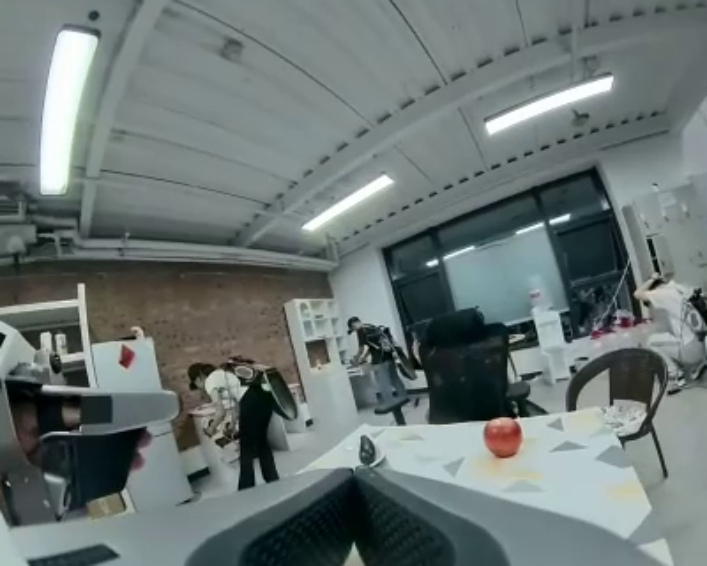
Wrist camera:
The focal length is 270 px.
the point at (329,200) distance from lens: 3535 mm
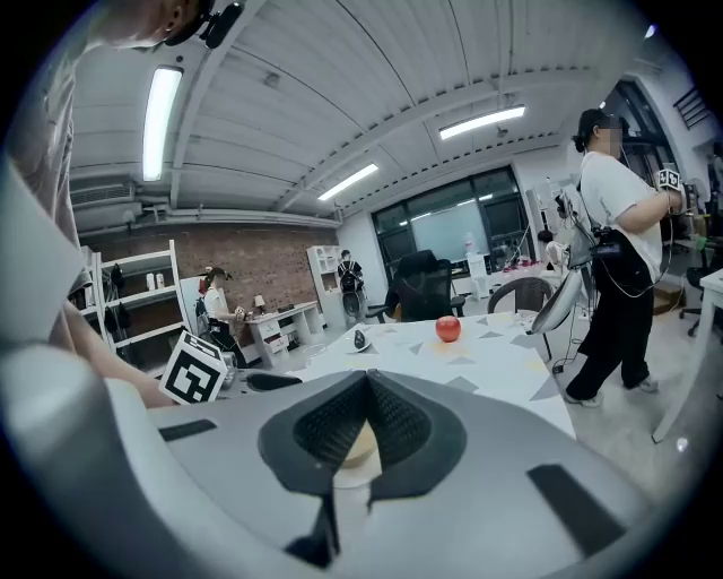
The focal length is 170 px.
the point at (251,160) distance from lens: 1760 mm
